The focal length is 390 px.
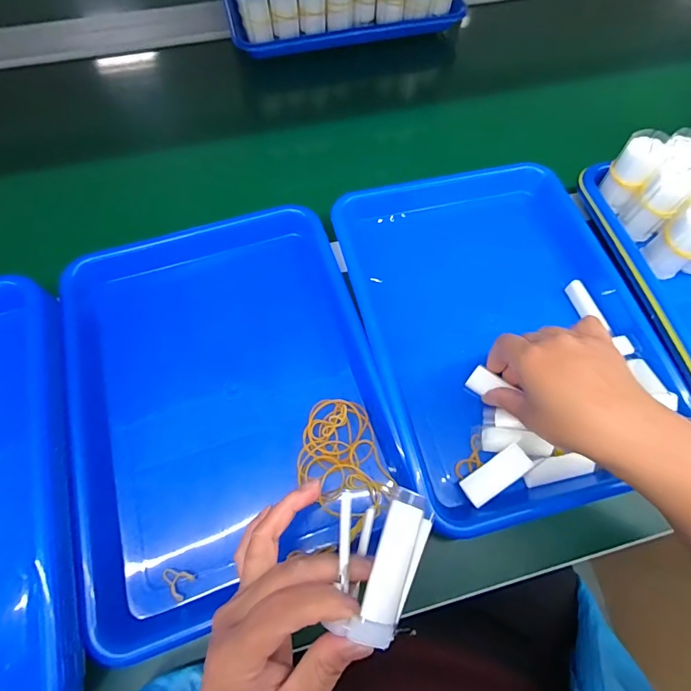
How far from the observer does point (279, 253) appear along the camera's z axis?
398mm

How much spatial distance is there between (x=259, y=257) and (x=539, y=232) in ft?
0.975

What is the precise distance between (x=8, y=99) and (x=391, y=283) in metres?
1.192

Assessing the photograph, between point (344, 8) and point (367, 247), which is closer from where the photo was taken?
point (367, 247)

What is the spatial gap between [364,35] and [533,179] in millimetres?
343

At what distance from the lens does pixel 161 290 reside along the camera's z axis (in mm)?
389

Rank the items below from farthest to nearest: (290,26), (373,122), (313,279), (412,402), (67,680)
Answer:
1. (373,122)
2. (290,26)
3. (313,279)
4. (412,402)
5. (67,680)

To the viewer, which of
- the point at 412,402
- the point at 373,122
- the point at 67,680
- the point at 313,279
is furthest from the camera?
the point at 373,122

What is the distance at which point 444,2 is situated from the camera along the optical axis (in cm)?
53.8

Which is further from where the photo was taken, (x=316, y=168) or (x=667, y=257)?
(x=316, y=168)

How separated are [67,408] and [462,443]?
319mm

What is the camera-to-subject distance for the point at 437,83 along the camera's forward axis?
2.070ft

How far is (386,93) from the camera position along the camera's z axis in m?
0.637

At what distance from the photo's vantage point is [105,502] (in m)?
0.297

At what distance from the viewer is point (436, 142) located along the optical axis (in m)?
0.693

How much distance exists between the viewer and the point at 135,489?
31.0 cm

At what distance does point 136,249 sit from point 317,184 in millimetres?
413

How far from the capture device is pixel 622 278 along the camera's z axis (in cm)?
37.0

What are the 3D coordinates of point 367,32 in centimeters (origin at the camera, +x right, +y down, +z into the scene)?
(3.1, -44.3, 55.2)

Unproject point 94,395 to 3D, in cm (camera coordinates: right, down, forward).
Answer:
(-21.2, 4.2, 32.9)

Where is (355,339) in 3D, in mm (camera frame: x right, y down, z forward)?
(9, -6, 359)

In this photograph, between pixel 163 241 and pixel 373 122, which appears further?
pixel 373 122

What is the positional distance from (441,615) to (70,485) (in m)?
0.374
